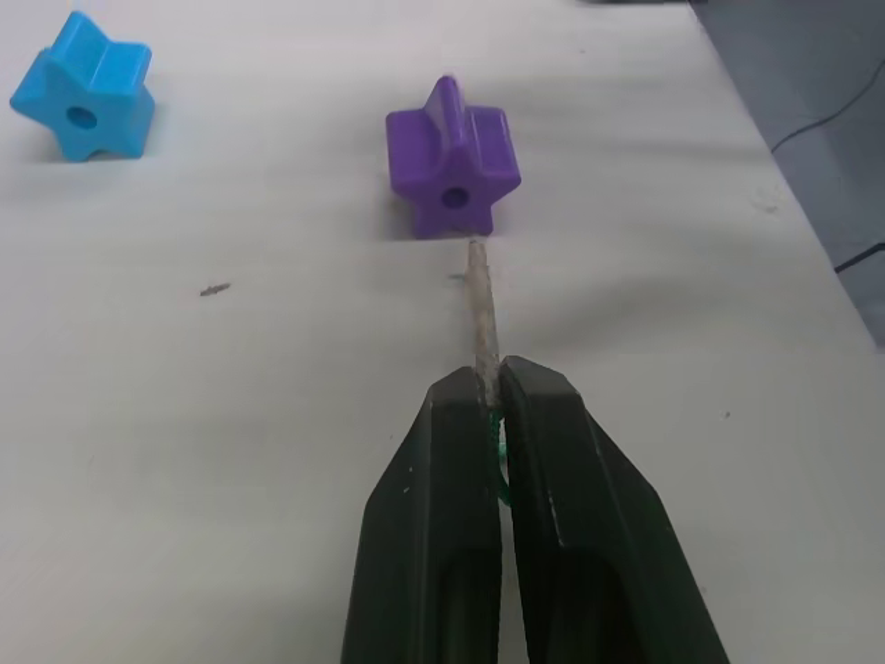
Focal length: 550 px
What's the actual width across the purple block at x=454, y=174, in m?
Roughly 0.033 metres.

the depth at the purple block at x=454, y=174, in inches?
Roughly 5.2 inches.

